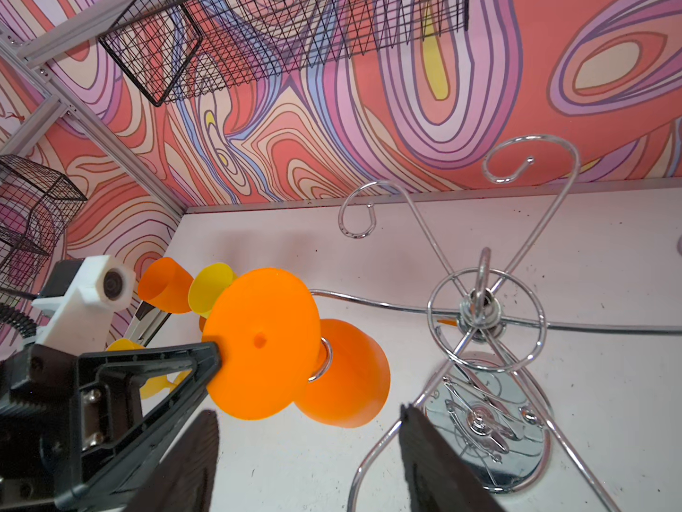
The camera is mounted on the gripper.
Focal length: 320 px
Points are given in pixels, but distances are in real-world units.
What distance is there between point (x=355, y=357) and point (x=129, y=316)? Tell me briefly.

Straight line: 80.1 cm.

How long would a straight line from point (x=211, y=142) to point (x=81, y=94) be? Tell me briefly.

Straight line: 30.2 cm.

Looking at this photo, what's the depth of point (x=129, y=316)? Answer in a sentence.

Its depth is about 79.9 cm.

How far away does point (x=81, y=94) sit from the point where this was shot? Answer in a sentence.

It's roughly 63.3 cm from the lens.

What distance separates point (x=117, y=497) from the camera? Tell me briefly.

16.1 cm, roughly.

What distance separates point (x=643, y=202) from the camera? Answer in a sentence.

Point (x=643, y=202) sits about 52.4 cm away.

